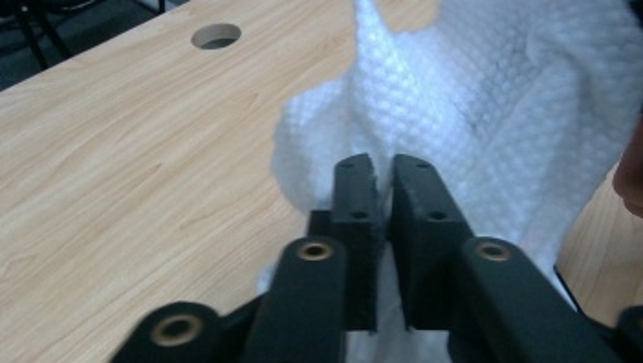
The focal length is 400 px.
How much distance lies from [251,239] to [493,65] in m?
0.180

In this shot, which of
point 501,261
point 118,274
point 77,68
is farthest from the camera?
point 77,68

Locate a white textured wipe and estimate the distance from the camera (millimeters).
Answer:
(515, 74), 104 millimeters

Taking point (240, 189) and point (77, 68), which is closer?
point (240, 189)

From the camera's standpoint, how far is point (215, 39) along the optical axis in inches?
16.15

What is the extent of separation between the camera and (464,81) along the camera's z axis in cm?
11.5

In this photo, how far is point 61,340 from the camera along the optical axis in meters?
0.217

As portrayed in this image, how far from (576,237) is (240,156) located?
0.228 m

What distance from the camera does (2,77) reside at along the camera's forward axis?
1.506 meters

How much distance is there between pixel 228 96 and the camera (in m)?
0.340

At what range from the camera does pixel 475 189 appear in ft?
0.341

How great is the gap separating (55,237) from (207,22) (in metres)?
0.263

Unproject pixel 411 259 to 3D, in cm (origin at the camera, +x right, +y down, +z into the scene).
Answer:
(1.7, 1.5, 7.5)

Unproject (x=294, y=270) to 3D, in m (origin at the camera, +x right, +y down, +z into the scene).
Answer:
(-0.004, 0.014, 0.063)

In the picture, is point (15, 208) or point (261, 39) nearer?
point (15, 208)

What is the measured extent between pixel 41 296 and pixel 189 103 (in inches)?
6.82

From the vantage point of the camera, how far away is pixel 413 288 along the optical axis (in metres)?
0.075

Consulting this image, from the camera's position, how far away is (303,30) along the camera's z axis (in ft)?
1.319
